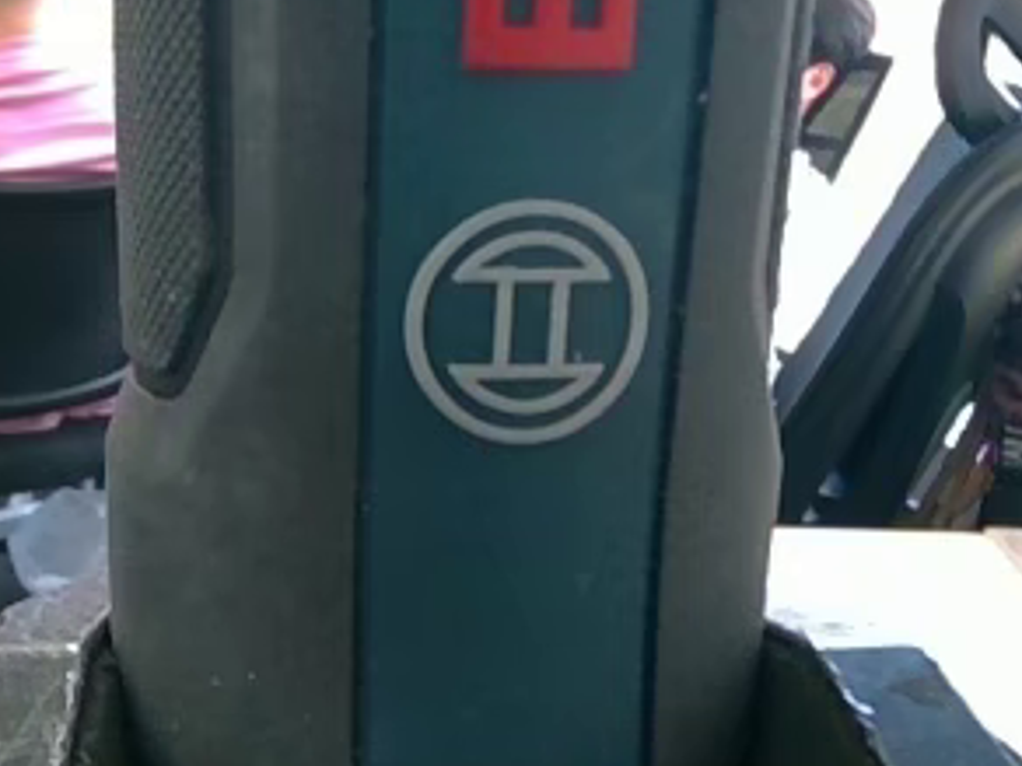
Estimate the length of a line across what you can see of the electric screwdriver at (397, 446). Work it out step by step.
Actual size ~ 3.5 cm
Edge pixels: (113, 445), (775, 448)
Size in pixels = sqrt((775 - 113)**2 + (448 - 445)**2) = 662 px
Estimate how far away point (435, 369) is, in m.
0.065
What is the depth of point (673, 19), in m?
0.062
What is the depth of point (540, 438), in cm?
6.6
